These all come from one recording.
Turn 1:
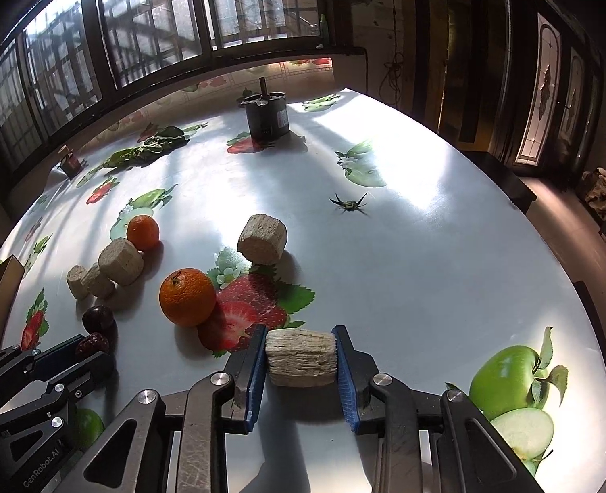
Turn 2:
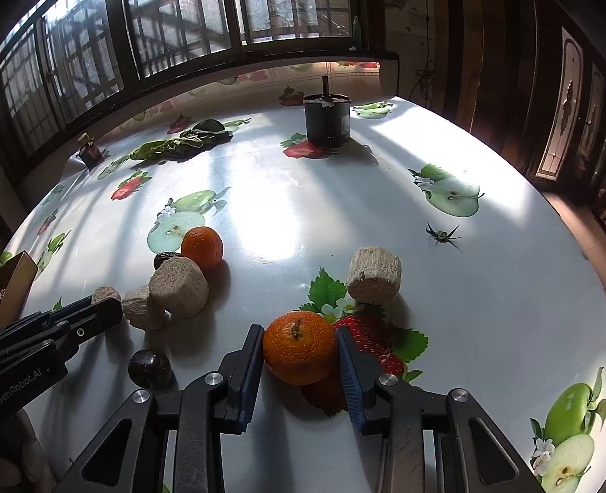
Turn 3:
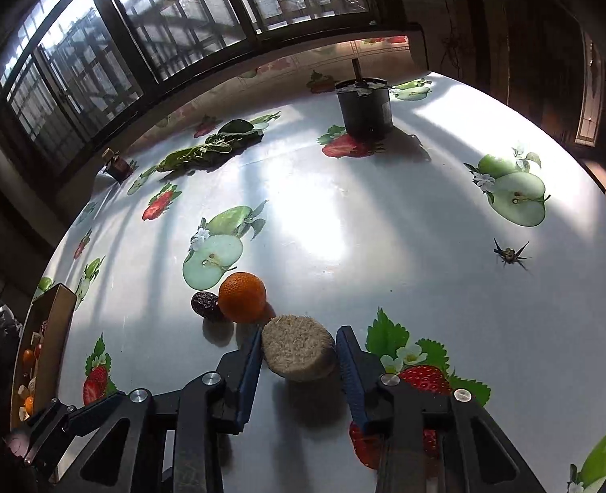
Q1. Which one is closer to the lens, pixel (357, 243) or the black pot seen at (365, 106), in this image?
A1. pixel (357, 243)

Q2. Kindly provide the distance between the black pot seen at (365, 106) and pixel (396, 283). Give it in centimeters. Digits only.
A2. 19

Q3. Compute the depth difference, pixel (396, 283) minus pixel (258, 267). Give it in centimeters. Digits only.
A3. -4

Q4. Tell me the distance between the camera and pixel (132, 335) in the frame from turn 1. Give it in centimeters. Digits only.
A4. 13

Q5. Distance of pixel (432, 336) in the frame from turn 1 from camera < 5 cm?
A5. No

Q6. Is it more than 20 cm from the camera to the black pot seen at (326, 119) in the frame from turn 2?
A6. Yes

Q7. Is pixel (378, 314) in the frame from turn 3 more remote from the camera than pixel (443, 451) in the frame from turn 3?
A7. Yes

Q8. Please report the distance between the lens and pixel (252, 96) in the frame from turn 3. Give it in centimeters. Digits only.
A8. 45

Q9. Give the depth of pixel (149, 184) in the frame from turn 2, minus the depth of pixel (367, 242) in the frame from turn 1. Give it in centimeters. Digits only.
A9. 11

